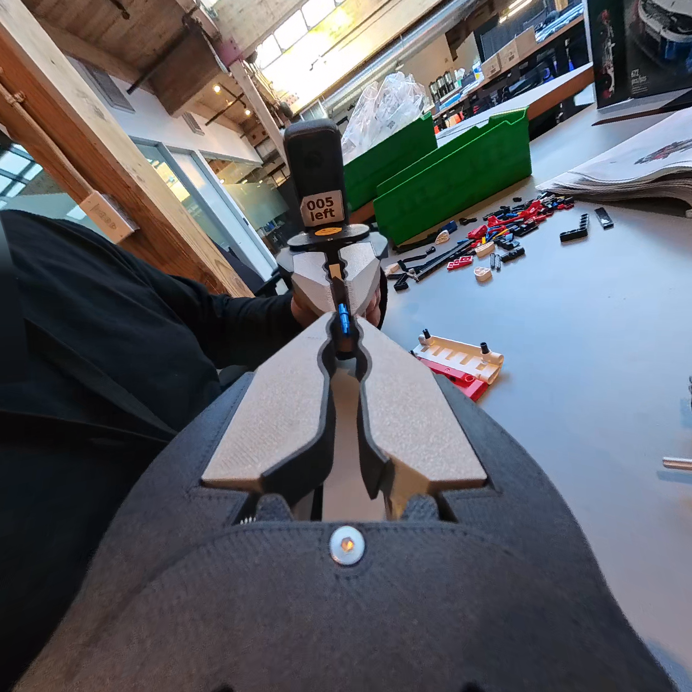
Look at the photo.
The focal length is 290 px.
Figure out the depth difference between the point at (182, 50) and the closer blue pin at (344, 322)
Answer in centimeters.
approximately 383.2 centimeters
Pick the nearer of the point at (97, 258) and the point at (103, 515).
the point at (103, 515)
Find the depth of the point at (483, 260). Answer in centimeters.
approximately 37.9 centimeters
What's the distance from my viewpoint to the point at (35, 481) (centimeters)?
approximately 17.6 centimeters
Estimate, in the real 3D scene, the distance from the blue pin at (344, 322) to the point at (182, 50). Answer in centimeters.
approximately 600.0 centimeters
